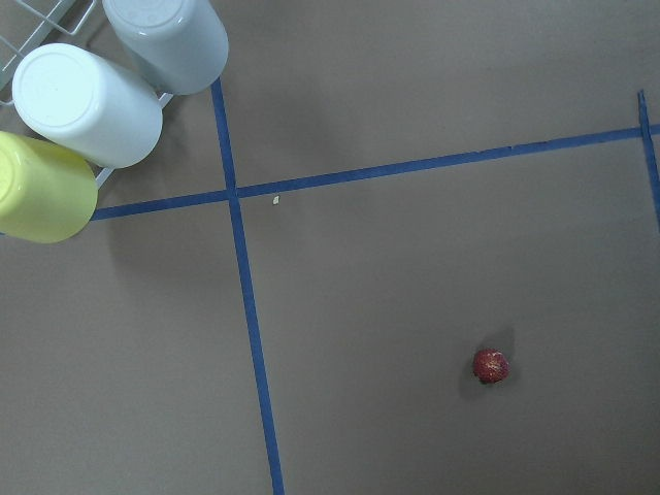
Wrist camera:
Operator: Not the length, the width: how wide is the red strawberry?
[A] 1.8 centimeters
[B] 5.1 centimeters
[C] 3.0 centimeters
[D] 8.8 centimeters
Robot: [C]
